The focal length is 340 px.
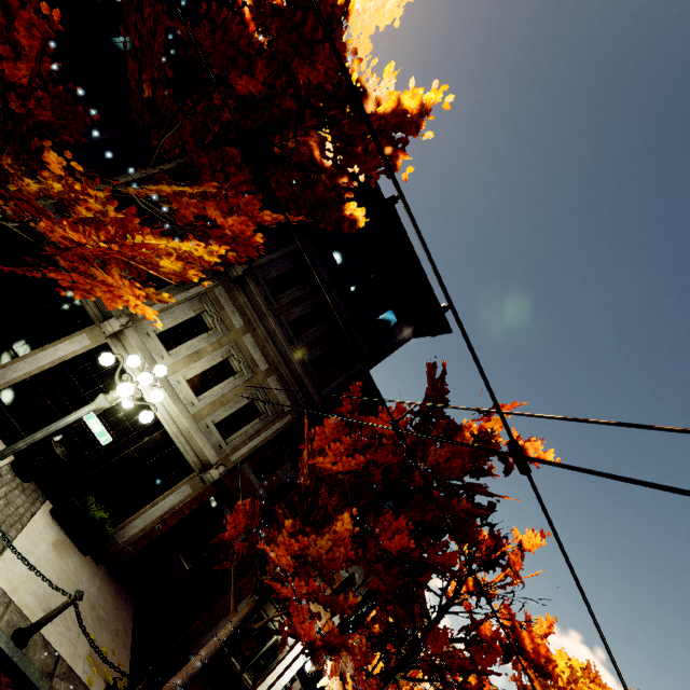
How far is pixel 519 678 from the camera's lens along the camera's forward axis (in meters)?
12.0

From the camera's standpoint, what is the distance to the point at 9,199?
4930 millimetres

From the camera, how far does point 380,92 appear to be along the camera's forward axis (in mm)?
5418

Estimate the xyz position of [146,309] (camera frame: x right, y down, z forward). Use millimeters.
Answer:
(-3770, -664, 6539)

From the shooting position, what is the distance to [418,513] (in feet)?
27.4

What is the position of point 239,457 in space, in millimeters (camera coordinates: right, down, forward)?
(-3302, 3539, 10836)

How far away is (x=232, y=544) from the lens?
8.30 m

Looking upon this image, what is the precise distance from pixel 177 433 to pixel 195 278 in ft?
17.4

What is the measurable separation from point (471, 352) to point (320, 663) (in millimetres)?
30971

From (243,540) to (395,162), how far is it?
9.01 metres

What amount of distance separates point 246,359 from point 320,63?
806 cm

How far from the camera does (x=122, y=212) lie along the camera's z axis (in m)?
5.43

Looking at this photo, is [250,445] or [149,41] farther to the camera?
[250,445]

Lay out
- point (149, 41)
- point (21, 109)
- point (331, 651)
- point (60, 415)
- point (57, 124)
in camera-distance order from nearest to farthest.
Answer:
point (21, 109) → point (57, 124) → point (331, 651) → point (149, 41) → point (60, 415)

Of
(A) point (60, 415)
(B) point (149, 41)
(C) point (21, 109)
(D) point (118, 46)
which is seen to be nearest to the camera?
(C) point (21, 109)

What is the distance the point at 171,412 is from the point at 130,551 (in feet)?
13.0

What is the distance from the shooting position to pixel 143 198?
289 inches

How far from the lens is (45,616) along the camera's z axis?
5.31 m

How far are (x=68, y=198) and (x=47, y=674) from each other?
7.27 meters

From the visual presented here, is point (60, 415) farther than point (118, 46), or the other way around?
point (118, 46)

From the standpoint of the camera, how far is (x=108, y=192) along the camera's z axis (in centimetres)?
538

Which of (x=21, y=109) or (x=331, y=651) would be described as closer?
(x=21, y=109)

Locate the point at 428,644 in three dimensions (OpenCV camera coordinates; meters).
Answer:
(2.29, 8.21, 9.47)
